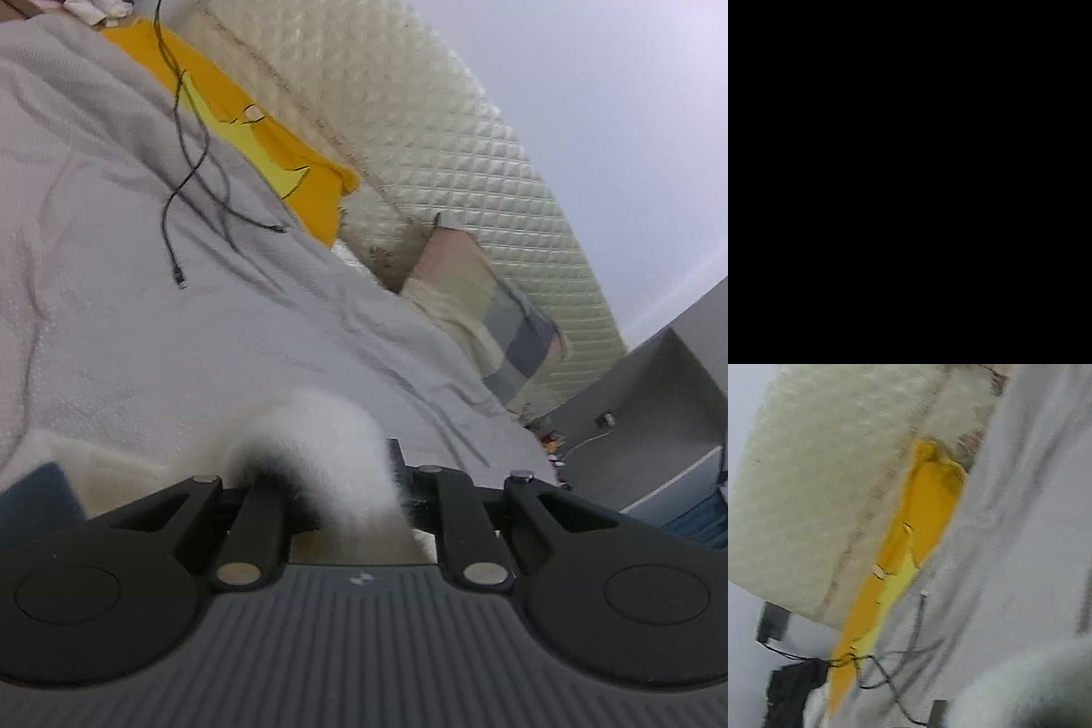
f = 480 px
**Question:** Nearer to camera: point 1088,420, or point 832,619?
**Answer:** point 1088,420

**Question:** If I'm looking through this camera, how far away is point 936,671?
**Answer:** 69 centimetres

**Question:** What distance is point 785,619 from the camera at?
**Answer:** 150 centimetres

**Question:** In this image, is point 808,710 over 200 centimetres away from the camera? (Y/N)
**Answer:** N

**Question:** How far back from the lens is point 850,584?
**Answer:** 129 centimetres

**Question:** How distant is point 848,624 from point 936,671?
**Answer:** 56 centimetres

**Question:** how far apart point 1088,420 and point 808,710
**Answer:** 112 centimetres

